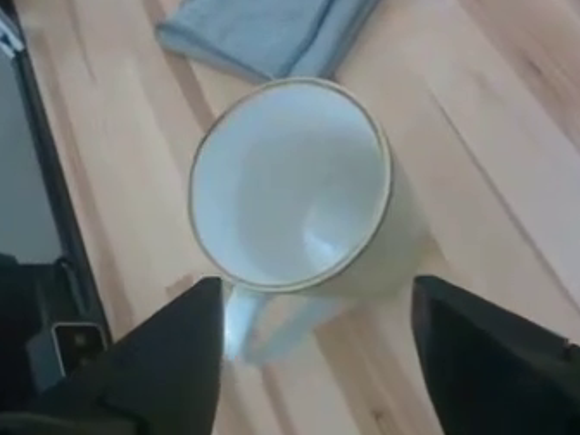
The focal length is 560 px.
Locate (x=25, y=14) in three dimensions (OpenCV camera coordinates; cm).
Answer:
(-26.0, -19.9, 53.1)

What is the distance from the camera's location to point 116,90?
0.457 m

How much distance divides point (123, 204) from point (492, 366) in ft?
1.259

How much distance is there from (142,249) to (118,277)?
0.029 metres

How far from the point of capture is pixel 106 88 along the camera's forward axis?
46.2 cm

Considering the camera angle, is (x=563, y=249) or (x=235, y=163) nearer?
(x=235, y=163)

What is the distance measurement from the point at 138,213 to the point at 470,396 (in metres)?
0.364

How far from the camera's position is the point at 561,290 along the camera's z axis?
0.294m

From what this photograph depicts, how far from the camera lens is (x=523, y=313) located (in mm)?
300

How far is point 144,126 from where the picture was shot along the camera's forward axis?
1.428 feet

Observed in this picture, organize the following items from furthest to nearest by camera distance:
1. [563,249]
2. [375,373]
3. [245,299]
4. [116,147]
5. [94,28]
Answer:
1. [94,28]
2. [116,147]
3. [375,373]
4. [563,249]
5. [245,299]

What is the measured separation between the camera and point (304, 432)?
13.11 inches

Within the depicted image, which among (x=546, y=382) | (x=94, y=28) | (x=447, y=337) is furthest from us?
(x=94, y=28)

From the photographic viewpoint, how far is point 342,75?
0.373 m

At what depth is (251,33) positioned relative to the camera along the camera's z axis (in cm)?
38.8

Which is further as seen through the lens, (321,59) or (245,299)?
(321,59)

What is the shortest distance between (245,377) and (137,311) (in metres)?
0.098

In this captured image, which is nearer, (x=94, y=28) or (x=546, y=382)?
(x=546, y=382)

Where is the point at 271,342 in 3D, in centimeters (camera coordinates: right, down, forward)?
(-1.2, 7.8, 35.3)

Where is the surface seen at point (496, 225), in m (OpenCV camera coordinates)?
(0.113, 0.004, 0.314)

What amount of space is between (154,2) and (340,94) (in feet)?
0.963

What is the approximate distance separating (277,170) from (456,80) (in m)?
0.133

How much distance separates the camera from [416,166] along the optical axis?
34.0cm
